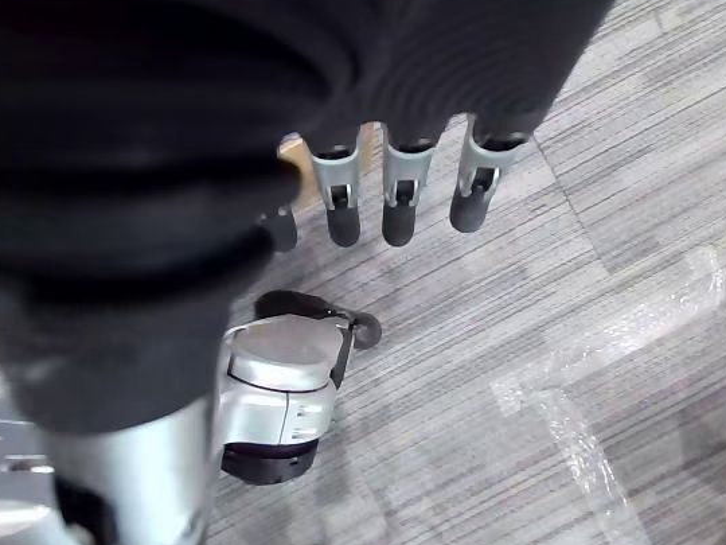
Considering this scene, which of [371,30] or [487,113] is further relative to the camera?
[487,113]

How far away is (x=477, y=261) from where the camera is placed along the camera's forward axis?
2.028ft

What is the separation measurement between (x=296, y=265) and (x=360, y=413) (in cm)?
22.9

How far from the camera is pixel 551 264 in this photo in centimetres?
62.5

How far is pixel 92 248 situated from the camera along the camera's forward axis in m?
0.052

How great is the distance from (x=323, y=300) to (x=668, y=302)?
1.601 feet

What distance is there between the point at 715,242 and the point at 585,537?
0.456 metres

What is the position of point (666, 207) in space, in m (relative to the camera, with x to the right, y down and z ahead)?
(0.425, -0.089, 0.639)

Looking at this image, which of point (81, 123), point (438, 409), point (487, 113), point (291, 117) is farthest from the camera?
point (438, 409)

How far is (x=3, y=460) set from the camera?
148 millimetres

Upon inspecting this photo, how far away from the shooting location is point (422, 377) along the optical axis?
23.74 inches

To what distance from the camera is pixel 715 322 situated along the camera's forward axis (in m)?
0.633

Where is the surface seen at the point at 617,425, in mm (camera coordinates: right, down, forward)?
(359, 218, 617)

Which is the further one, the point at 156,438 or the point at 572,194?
the point at 572,194

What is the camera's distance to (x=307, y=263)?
0.599m

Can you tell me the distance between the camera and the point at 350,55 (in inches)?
2.59

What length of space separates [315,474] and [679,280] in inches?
22.96

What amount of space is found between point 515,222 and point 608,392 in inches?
10.76

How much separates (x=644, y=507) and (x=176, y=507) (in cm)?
71.6

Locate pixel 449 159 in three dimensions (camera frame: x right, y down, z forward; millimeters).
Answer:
(121, -158, 623)

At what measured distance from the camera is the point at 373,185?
612 mm

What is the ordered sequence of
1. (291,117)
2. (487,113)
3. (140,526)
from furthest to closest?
1. (140,526)
2. (487,113)
3. (291,117)
